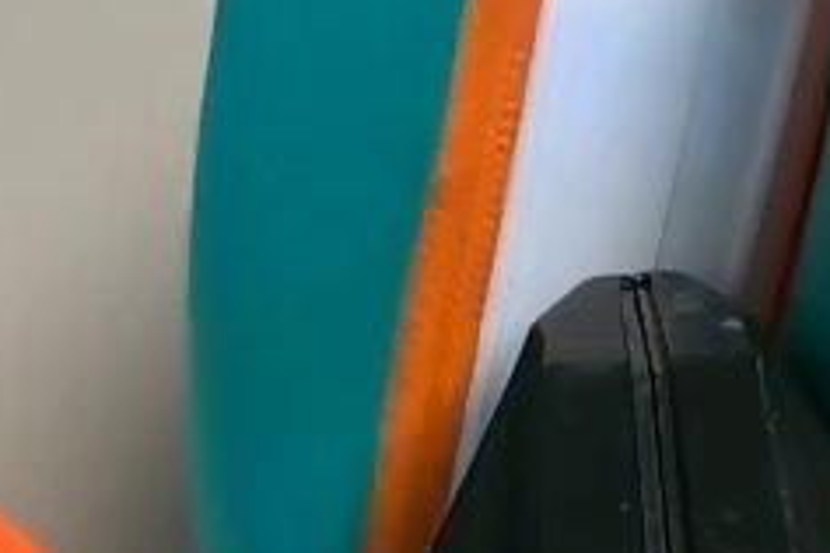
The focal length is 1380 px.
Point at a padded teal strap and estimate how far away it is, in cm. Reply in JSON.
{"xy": [344, 141], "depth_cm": 12.0}
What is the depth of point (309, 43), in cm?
11.8
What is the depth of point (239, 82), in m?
0.121
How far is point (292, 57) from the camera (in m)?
0.119
